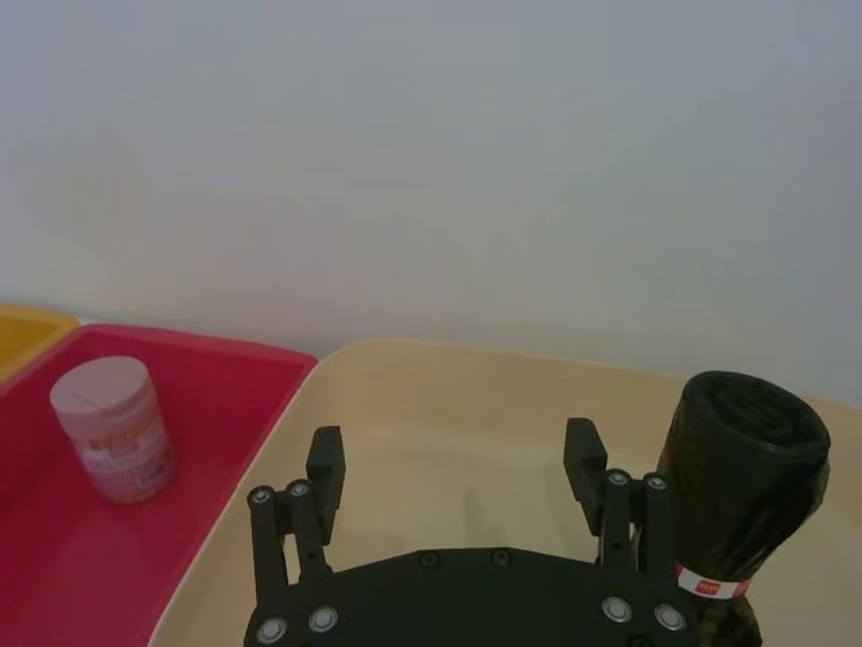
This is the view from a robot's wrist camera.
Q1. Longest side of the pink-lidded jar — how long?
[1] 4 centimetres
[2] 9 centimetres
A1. [2] 9 centimetres

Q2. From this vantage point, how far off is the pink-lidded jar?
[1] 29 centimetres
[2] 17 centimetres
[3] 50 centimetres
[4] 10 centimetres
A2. [1] 29 centimetres

